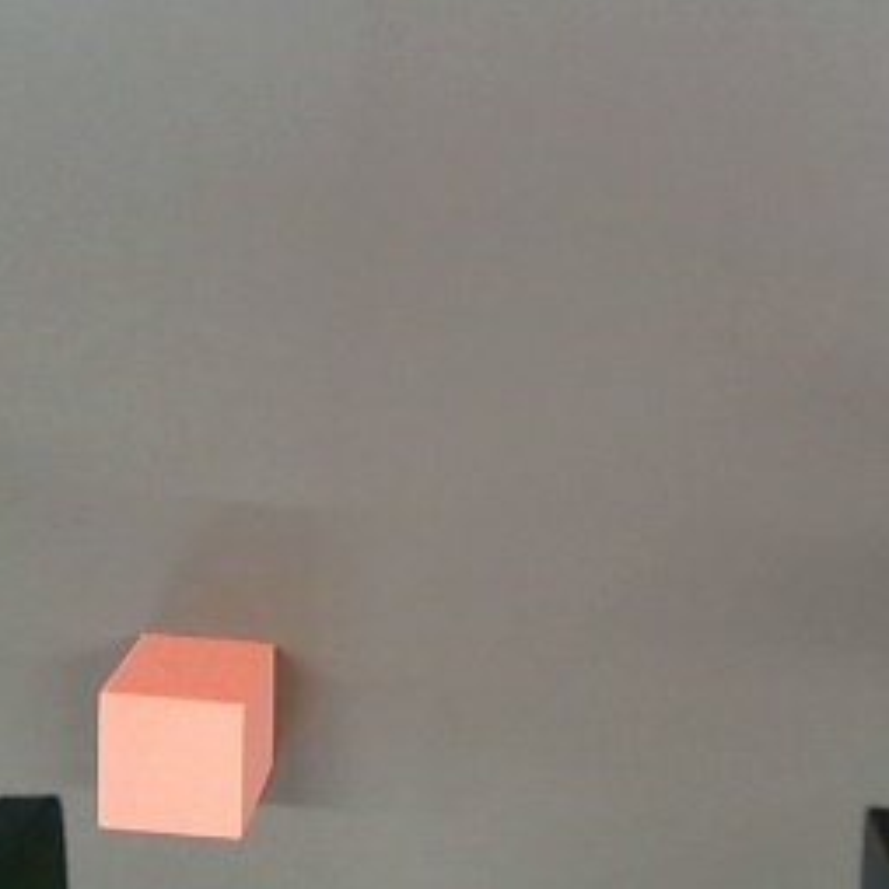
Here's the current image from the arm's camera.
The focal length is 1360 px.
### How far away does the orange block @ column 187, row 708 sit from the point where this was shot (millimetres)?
557

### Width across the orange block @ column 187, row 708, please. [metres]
0.071

